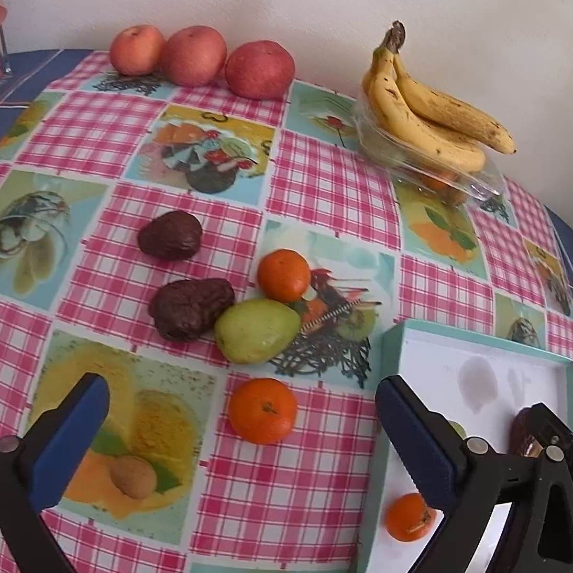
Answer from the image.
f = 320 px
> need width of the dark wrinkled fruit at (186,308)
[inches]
approx. 1.3 inches
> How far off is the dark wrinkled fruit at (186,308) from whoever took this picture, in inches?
approx. 6.7 inches
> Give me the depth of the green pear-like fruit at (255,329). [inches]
approx. 6.6 inches
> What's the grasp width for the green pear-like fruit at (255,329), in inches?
approx. 1.3 inches
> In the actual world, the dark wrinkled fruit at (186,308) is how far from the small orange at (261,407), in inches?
approx. 2.6 inches
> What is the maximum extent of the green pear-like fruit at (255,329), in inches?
approx. 2.0 inches
